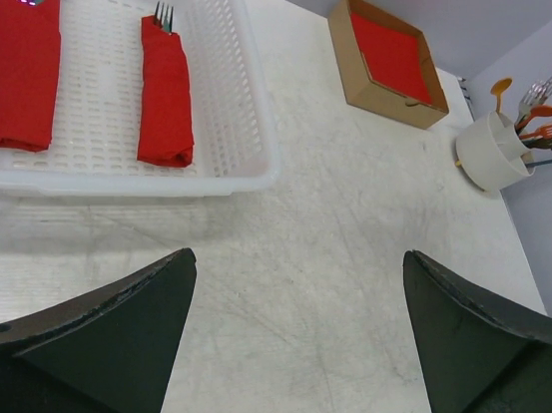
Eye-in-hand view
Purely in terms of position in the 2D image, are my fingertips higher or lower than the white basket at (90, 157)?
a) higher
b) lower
b)
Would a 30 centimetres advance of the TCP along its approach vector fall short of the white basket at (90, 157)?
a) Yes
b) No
b)
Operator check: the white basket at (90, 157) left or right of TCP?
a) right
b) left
b)
